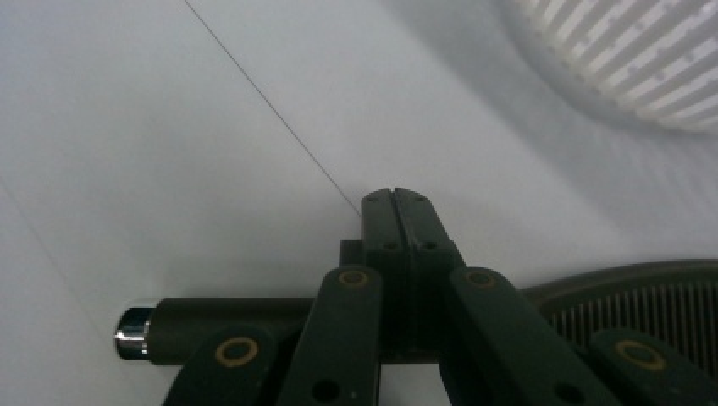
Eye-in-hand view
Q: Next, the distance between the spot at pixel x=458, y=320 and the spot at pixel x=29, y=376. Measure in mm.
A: approx 142 mm
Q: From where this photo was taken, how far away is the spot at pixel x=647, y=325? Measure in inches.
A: 3.4 in or so.
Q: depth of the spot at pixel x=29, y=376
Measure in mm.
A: Maybe 120 mm.
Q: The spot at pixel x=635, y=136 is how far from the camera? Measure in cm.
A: I'd say 11.9 cm.
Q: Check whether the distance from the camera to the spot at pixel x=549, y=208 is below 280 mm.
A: yes
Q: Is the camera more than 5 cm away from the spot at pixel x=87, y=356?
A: yes
